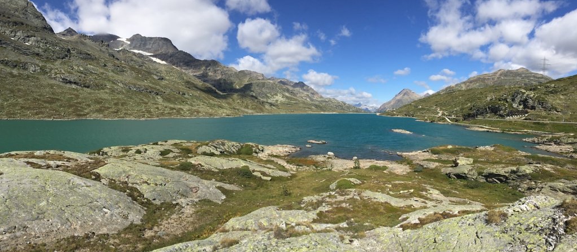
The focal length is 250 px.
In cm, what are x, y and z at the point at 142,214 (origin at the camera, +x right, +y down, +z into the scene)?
(-1579, 966, 2649)

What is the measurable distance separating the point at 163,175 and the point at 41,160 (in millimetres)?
14463

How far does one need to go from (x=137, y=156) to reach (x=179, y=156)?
9270mm

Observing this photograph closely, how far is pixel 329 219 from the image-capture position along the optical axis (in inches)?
962

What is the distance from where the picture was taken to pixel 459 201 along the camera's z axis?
34.1 metres

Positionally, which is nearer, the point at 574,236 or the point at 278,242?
the point at 574,236

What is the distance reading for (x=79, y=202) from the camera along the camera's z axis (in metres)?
23.5

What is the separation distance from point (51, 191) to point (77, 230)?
5634 mm

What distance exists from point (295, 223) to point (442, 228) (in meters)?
10.2

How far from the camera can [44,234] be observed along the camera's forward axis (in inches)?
766

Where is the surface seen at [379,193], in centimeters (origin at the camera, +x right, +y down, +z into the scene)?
(1219, 908, 3268)

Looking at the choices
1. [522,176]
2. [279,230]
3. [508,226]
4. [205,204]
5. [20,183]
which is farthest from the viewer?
[522,176]

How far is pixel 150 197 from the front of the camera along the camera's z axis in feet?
98.7

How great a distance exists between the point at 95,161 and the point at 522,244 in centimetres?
4542

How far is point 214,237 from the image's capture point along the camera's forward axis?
1909 centimetres

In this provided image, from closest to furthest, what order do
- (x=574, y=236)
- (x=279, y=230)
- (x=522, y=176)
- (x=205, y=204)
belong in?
(x=574, y=236) < (x=279, y=230) < (x=205, y=204) < (x=522, y=176)

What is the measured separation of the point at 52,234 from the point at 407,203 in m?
34.3

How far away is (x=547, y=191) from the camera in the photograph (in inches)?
1585

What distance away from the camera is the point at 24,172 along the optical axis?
2477cm

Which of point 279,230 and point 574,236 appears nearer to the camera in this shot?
point 574,236

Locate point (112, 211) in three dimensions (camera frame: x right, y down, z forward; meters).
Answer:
(-17.64, 8.62, 24.57)

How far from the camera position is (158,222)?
2592 cm

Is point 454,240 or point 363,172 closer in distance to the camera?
point 454,240
